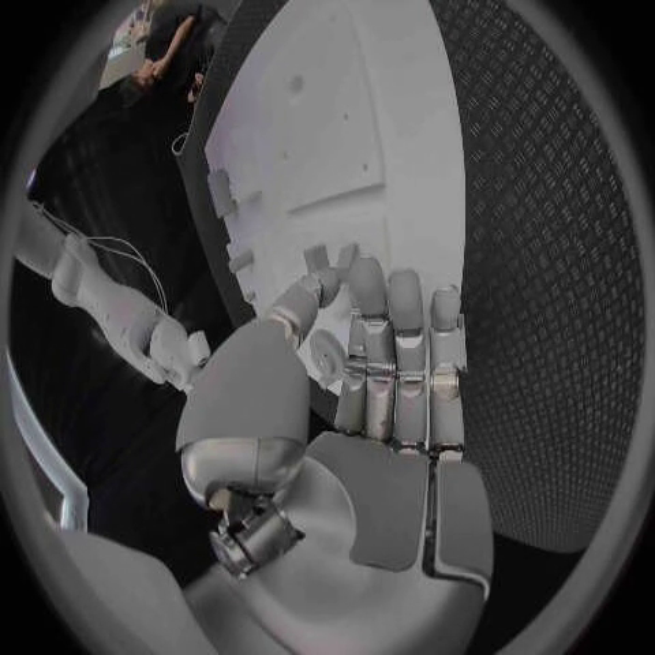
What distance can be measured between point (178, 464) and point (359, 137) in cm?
116.4

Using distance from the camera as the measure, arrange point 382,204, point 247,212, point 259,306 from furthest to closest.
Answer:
point 259,306 → point 247,212 → point 382,204

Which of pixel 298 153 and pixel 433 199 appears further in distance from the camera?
pixel 298 153

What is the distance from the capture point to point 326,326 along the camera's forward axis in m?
0.224

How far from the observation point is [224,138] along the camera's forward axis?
19.1 centimetres

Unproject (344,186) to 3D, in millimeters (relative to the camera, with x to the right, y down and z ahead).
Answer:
(10, -79, 117)

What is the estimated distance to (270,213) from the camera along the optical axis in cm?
19.4

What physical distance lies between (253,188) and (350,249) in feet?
0.459

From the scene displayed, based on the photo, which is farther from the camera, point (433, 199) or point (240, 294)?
point (240, 294)

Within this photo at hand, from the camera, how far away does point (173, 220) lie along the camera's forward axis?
525 millimetres

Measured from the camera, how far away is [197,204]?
40.2 cm

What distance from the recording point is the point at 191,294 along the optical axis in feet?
2.542

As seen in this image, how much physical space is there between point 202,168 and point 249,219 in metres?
0.240

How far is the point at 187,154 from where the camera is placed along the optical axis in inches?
12.93

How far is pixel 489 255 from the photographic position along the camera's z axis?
8.4cm

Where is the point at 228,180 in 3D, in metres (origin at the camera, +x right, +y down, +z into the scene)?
(-0.146, -0.169, 0.214)

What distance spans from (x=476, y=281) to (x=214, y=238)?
510 millimetres

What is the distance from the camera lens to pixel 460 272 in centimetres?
9.8

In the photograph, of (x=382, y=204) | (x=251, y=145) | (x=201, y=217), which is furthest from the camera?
(x=201, y=217)

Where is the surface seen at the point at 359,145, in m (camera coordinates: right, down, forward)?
(0.019, -0.092, 0.096)

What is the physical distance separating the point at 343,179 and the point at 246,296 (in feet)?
0.954

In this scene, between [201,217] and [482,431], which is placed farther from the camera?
[201,217]

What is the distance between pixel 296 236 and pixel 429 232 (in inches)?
5.03
